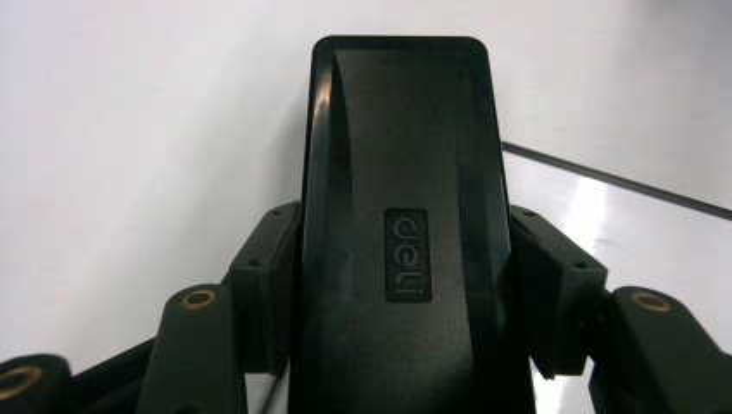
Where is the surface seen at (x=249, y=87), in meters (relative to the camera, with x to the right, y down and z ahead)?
(-0.045, -0.046, 0.143)

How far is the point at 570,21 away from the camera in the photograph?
0.477ft

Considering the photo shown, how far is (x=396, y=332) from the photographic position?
0.071 meters

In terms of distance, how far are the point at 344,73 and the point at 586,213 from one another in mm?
85

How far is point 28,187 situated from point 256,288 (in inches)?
5.07

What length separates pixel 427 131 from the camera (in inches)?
3.42

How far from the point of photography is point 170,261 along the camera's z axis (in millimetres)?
123

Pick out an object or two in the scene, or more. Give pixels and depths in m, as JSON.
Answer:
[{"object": "eraser", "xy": [401, 214], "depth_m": 0.080}]

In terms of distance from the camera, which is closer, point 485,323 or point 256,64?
point 485,323

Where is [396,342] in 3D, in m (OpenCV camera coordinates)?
(0.006, 0.025, 0.070)

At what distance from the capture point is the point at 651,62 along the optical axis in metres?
0.137

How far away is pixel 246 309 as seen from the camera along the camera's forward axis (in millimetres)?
64

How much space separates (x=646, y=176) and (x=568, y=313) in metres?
0.087

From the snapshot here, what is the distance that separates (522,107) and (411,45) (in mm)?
60

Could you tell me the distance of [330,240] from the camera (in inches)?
3.04

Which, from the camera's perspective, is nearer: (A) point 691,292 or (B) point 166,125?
(A) point 691,292

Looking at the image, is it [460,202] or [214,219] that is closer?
[460,202]

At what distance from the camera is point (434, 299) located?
0.241ft
